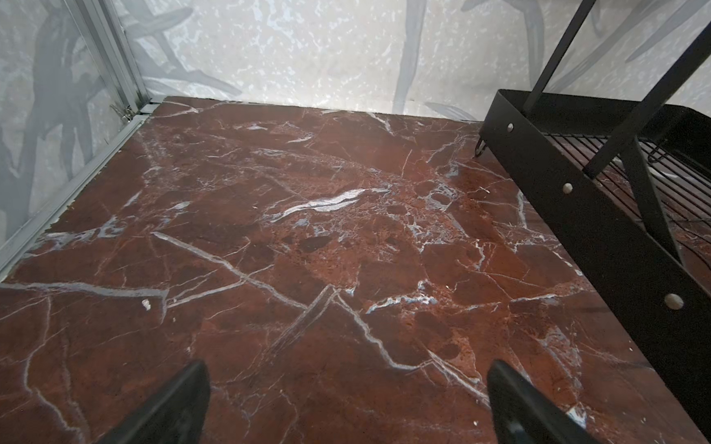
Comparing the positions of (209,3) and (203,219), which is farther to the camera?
(209,3)

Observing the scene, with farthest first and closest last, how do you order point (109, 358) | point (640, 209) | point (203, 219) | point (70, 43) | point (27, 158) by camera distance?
point (70, 43) → point (27, 158) → point (203, 219) → point (640, 209) → point (109, 358)

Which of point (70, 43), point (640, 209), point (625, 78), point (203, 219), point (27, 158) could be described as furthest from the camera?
point (625, 78)

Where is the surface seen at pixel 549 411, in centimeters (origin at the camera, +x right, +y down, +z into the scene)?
(5.0, 4.6, 7.2)

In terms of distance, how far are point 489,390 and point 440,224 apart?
18.1 centimetres

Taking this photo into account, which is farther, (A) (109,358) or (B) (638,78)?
(B) (638,78)

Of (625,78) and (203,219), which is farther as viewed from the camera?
(625,78)

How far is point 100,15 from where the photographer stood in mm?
313

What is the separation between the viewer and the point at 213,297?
19.0cm

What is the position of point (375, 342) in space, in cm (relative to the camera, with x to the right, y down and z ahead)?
(1.3, 7.5, 18.3)

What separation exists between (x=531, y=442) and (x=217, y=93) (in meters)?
0.480

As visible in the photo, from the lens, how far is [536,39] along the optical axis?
395mm

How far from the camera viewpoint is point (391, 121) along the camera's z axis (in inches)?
15.40

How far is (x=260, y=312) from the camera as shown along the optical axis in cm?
18.7

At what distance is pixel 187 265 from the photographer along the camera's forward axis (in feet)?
0.669

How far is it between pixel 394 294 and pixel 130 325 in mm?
176

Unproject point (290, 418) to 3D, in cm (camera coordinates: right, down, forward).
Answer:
(-3.6, 10.1, 15.0)

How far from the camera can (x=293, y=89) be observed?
41.2cm

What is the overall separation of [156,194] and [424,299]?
0.249 m

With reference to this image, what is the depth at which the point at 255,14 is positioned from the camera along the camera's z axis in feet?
1.142

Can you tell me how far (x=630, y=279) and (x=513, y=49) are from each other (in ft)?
1.163

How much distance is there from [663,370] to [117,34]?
0.585 metres

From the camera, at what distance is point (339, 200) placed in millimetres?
270
